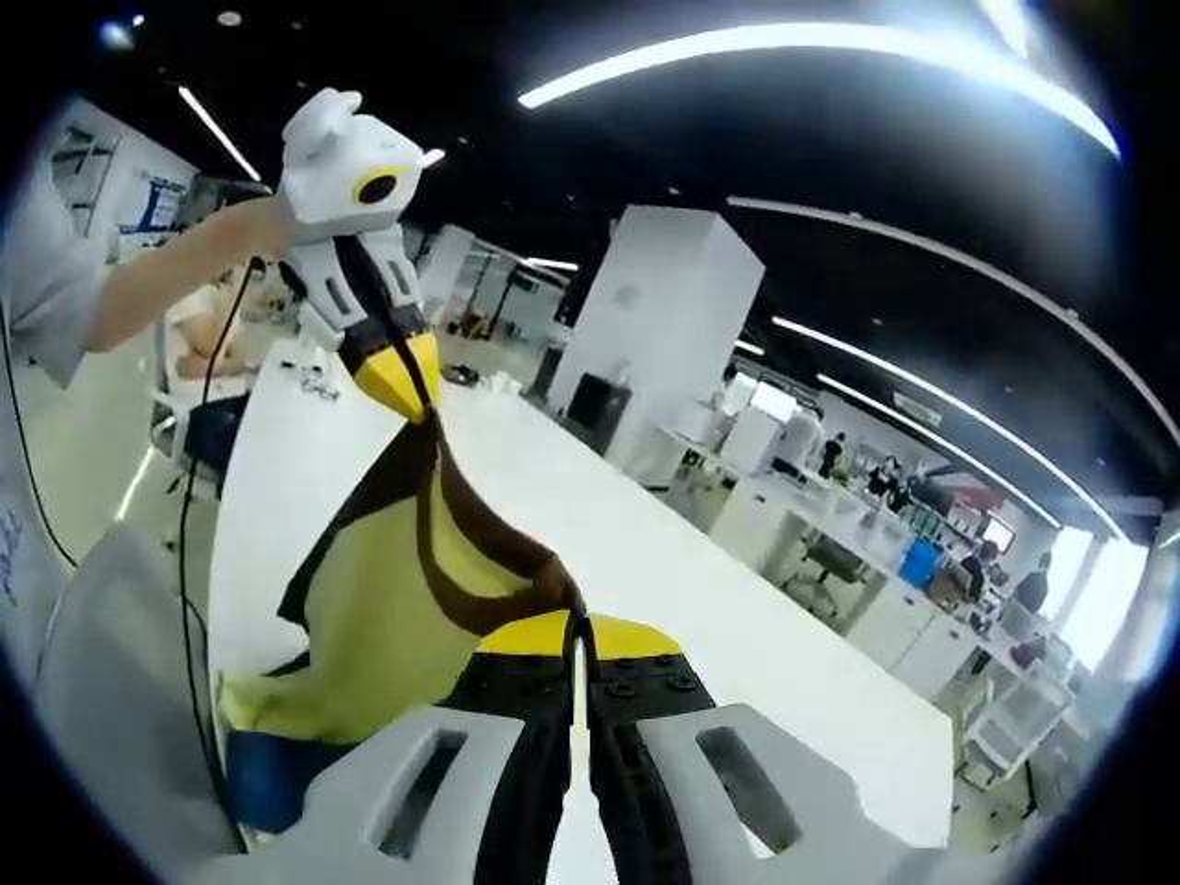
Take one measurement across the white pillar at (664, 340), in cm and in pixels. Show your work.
True span ≈ 140.9 cm
Endpoints: (582, 307), (724, 365)
Span in the image = √((724 - 582)² + (365 - 307)²) = 153 px
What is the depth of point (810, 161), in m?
1.69
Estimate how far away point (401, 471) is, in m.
0.20
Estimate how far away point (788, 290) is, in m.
3.84
